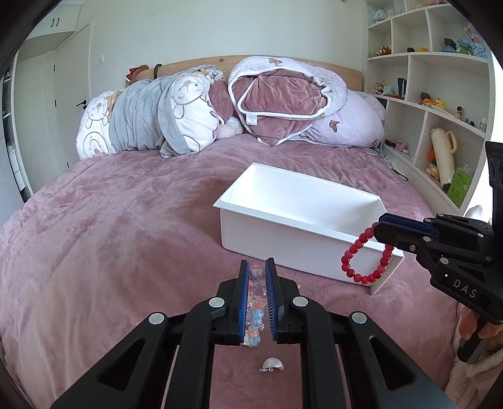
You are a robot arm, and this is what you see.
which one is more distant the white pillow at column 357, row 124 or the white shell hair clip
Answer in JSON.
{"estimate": "white pillow"}
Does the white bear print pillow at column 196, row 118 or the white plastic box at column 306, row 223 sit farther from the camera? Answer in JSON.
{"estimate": "white bear print pillow"}
